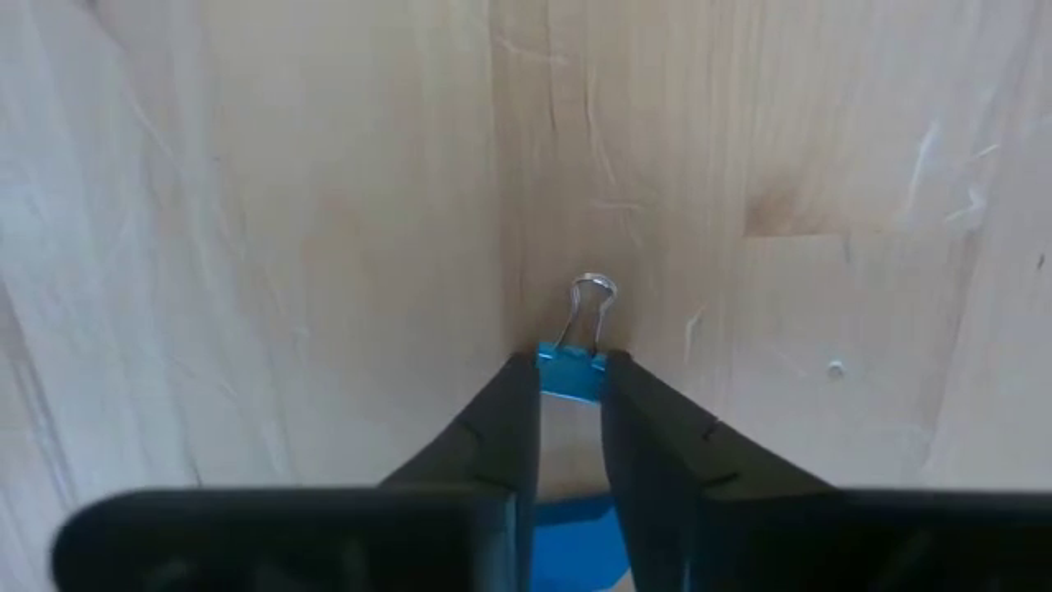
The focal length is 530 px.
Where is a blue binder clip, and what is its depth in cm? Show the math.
Location: (571, 367)
Edge pixels: (566, 397), (584, 275)
Size in the image = √((584 − 566)² + (397 − 275)²) = 123 px
Real size ≈ 2.5 cm
Distance from the camera = focal length × real size ÷ size in the image = 530 × 2.5 ÷ 123 = 10.8 cm
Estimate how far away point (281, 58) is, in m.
0.087
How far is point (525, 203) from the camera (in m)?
0.096
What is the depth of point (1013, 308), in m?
0.107
